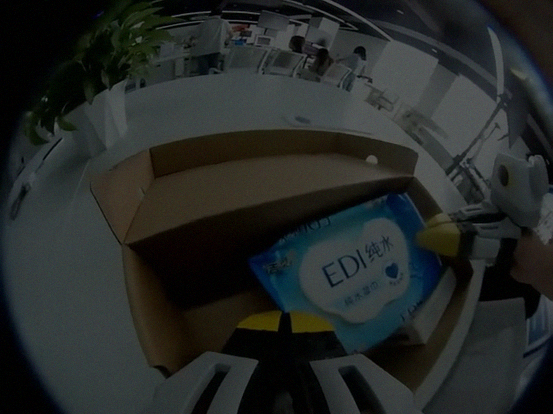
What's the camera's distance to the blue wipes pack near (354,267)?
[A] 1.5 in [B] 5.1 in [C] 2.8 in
B
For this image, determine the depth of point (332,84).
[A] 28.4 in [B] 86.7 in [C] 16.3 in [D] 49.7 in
B
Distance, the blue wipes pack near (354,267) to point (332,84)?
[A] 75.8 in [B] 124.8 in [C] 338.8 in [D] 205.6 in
B
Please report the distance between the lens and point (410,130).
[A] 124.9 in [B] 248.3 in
A
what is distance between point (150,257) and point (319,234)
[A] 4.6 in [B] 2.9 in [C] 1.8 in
A
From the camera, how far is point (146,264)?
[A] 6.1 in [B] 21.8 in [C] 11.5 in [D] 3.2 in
D
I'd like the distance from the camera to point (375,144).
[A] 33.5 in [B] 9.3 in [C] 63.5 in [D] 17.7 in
B
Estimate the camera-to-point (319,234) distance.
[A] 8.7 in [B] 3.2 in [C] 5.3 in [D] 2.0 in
C
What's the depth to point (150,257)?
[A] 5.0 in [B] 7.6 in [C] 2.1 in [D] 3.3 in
D
